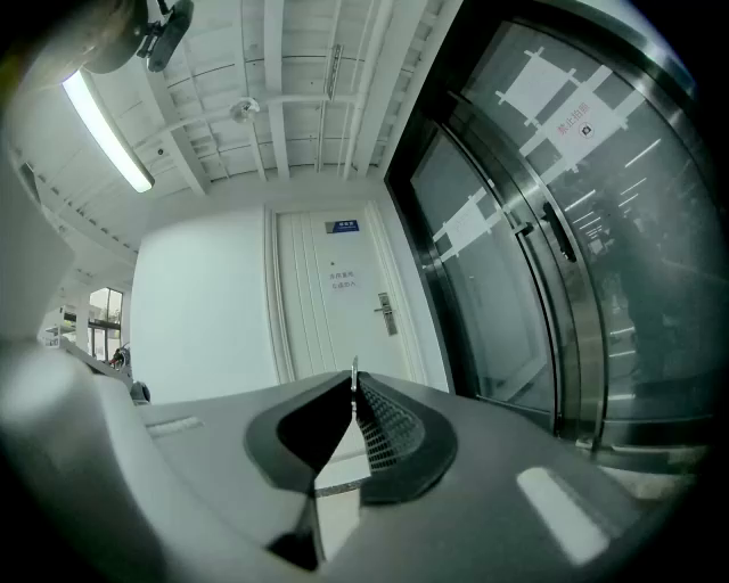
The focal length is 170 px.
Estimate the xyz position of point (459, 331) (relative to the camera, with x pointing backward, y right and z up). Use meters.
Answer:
(-1.209, 0.752, -0.338)

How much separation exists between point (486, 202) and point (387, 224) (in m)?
0.864

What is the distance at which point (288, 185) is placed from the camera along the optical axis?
4.760ft

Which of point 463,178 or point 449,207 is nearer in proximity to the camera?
point 463,178

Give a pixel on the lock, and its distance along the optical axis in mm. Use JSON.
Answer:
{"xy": [387, 312], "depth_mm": 1313}

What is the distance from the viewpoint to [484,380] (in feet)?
3.274

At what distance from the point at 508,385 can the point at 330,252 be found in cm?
159.2

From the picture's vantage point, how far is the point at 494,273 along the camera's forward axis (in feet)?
2.864

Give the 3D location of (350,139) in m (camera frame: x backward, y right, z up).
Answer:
(-1.215, -0.108, 1.295)

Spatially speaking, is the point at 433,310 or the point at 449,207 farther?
the point at 433,310

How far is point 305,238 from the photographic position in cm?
135.8

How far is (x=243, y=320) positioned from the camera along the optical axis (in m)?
1.051

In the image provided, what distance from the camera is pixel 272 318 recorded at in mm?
1102

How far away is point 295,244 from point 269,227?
275mm

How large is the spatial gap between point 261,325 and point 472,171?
1712mm

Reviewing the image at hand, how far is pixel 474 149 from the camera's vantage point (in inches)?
29.80

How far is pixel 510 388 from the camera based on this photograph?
30.88 inches
